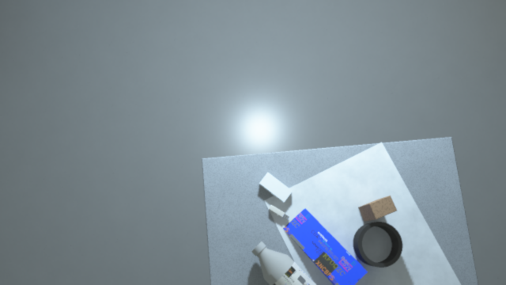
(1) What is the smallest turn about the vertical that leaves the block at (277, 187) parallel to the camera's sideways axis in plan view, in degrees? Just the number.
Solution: 38
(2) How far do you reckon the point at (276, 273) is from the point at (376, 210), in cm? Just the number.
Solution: 23.4
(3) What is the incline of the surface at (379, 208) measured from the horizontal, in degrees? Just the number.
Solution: 0
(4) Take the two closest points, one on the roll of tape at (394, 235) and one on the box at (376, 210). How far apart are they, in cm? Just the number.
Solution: 0.6
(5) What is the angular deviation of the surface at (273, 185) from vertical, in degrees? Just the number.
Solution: 89
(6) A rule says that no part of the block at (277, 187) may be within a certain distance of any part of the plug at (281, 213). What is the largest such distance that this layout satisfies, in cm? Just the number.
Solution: 1.8
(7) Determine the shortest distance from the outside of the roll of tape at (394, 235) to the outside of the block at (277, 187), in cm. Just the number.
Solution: 16.3
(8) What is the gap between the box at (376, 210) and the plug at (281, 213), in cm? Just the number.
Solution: 15.3
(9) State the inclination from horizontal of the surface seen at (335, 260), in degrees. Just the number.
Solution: 15
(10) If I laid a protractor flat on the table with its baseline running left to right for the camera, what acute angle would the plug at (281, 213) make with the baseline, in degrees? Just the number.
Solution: 31
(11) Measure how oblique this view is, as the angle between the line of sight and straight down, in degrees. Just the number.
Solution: 12
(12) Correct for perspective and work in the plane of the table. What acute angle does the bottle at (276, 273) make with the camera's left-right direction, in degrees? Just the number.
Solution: 46
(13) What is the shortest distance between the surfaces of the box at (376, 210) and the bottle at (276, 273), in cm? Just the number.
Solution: 17.1
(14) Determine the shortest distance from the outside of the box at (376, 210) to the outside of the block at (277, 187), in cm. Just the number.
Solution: 14.8
